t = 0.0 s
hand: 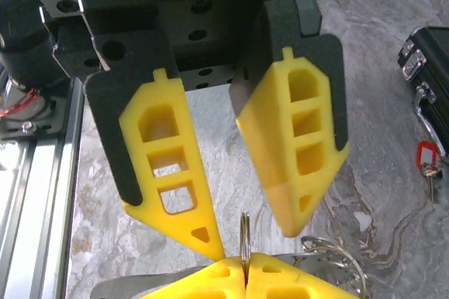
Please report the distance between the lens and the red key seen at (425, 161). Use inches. 14.5
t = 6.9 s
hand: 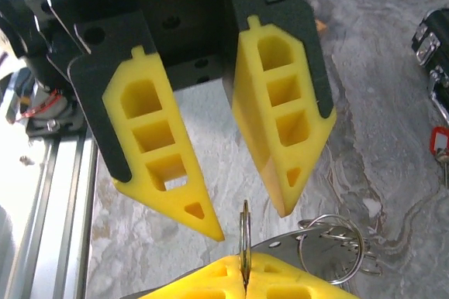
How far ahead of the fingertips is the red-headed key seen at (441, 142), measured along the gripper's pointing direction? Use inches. 10.5
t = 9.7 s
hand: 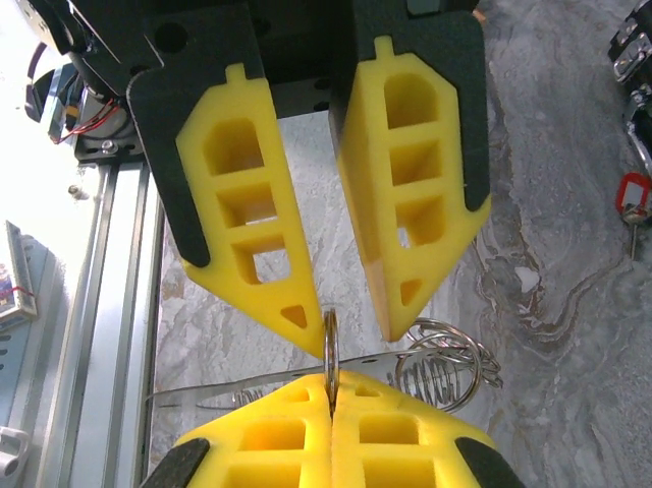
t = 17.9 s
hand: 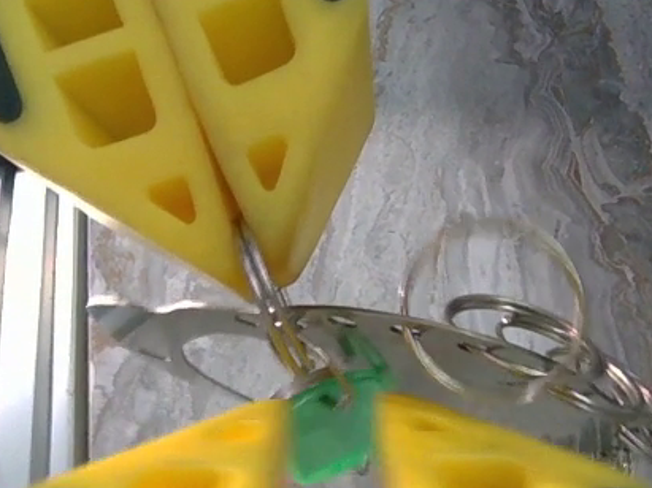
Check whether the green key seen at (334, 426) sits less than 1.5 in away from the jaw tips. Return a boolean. True
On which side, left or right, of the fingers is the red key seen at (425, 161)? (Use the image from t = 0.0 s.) right
